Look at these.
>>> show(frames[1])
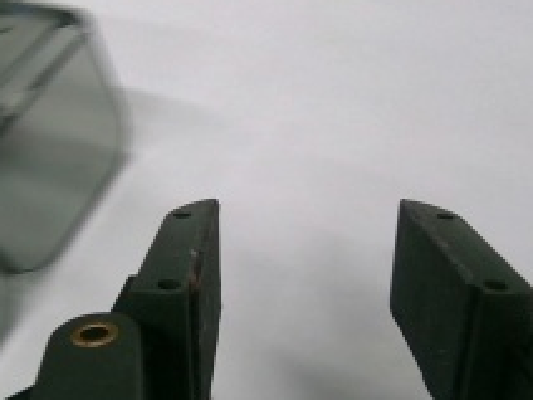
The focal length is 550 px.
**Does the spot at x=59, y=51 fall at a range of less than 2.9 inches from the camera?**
no

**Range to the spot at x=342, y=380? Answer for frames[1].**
about 5.0 inches

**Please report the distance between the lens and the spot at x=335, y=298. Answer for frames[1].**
about 5.5 inches

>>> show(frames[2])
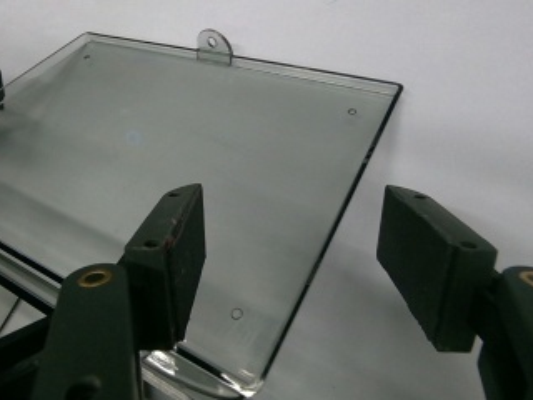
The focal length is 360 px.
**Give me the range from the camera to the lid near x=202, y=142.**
about 6.4 inches

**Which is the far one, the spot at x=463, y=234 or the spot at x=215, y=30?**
the spot at x=215, y=30

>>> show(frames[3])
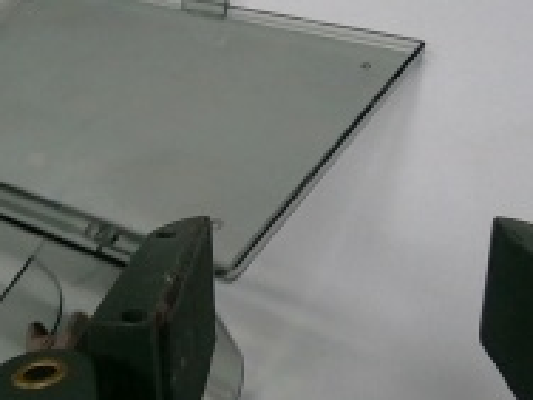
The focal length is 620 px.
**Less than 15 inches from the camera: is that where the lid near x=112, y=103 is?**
yes

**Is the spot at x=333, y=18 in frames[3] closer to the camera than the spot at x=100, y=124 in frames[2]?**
no

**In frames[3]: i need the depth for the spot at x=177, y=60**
about 9.3 inches

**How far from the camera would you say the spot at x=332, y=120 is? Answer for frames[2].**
about 5.9 inches

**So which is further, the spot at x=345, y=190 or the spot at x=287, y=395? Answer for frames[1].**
the spot at x=345, y=190

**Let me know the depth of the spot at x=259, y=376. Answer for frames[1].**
about 5.1 inches

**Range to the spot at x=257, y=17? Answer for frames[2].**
about 7.1 inches

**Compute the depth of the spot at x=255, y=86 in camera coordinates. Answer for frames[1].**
about 7.6 inches

